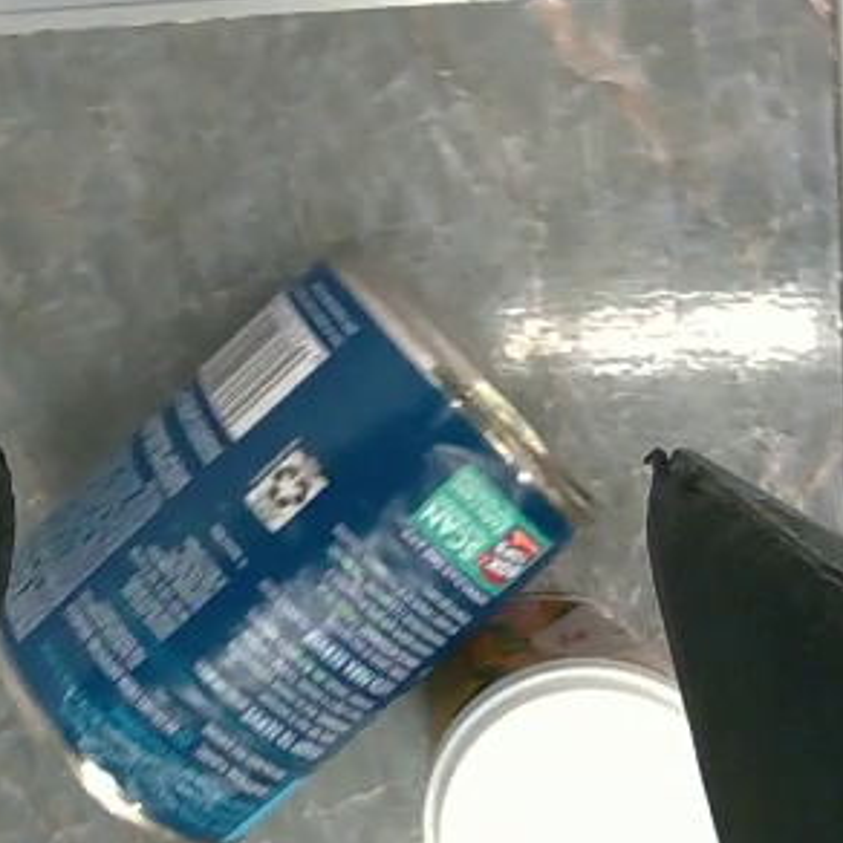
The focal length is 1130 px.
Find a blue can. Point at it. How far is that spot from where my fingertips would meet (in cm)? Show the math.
Where the fingertips would meet: pixel (326, 492), depth ≈ 14.9 cm
Blue can: pixel (336, 503), depth ≈ 21.5 cm
Ahead = object depth − fingertip depth = 21.5 − 14.9 = 6.6 cm
Right of the fingertips ≈ 0.1 cm
Down from the fingertips ≈ 1.0 cm
Total distance = √(ahead² + right² + down²) = √(6.6² + 0.1² + 1.0²) = 6.7 cm
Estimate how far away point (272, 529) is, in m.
0.217
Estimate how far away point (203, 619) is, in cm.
21.7
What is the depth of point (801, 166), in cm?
28.4
